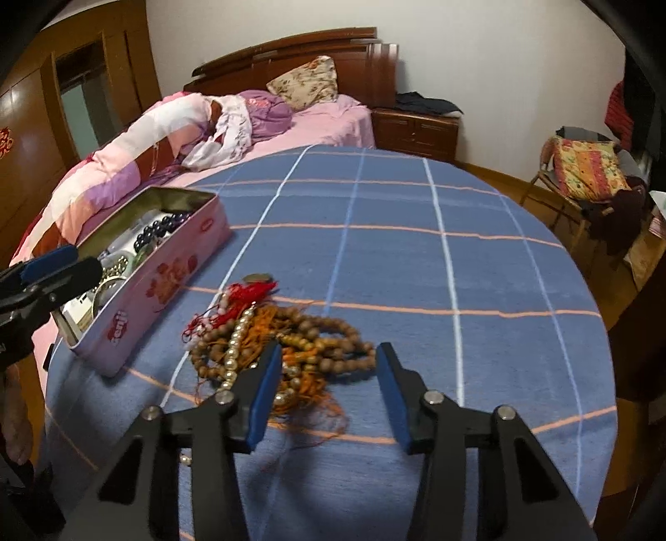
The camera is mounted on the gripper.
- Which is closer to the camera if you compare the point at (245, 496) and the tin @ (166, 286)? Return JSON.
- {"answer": "point at (245, 496)"}
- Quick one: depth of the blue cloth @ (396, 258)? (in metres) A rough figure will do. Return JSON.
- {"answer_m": 0.20}
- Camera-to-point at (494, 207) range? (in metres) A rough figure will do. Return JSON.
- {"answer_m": 0.24}
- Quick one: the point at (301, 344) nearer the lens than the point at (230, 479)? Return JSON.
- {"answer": false}
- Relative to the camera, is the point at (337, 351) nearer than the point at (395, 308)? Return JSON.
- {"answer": true}
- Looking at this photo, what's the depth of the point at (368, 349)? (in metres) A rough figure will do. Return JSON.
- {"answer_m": 0.15}
